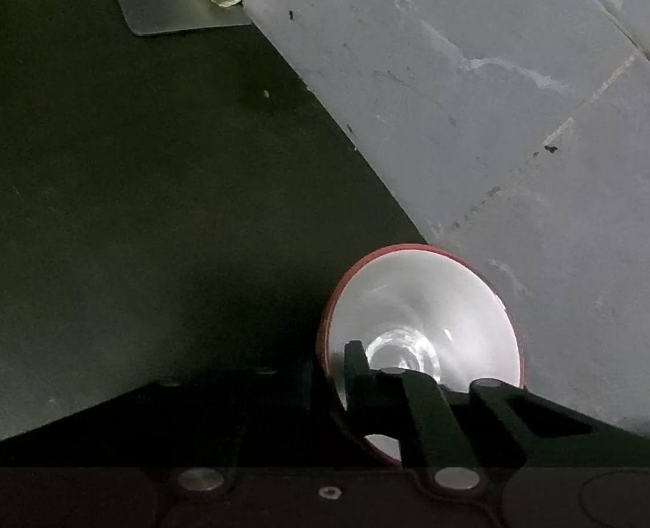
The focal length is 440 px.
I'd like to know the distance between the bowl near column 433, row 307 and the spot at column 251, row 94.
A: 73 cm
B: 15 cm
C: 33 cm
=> B: 15 cm
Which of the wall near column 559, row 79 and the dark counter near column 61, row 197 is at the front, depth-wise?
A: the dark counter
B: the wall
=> B: the wall
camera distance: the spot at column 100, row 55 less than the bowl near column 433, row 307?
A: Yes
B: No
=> B: No
